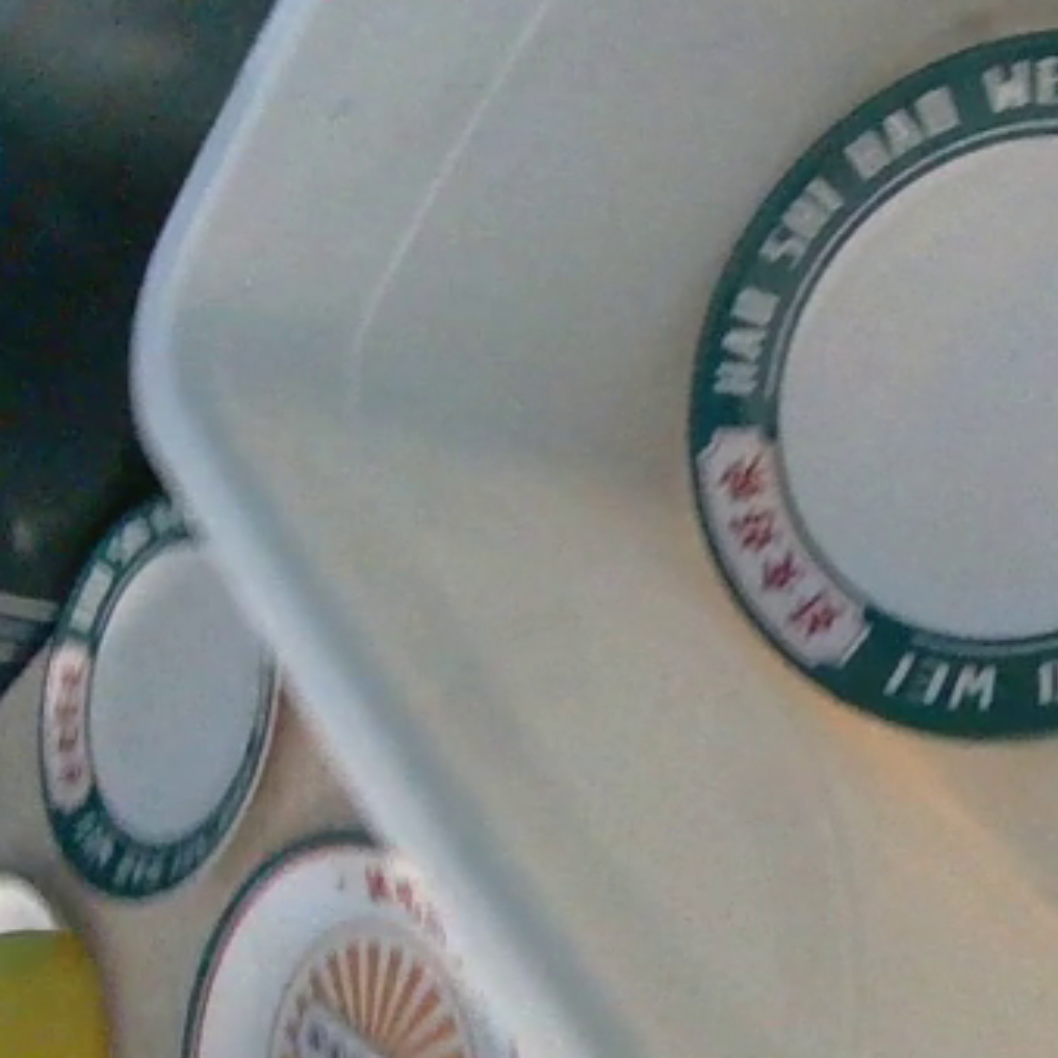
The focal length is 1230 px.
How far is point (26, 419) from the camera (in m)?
0.51
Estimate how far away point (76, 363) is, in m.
0.50
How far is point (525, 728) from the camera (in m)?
0.23
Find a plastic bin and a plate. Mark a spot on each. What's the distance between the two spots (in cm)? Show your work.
Plastic bin: at (875, 997), depth ≈ 22.6 cm
Plate: at (1047, 341), depth ≈ 32.4 cm
Offset in the image plane ≈ 15.0 cm
Depth offset = 32.4 − 22.6 = 9.8 cm
Total distance = √(offset in the image plane² + depth offset²) = √(15.0² + 9.8²) = 17.9 cm
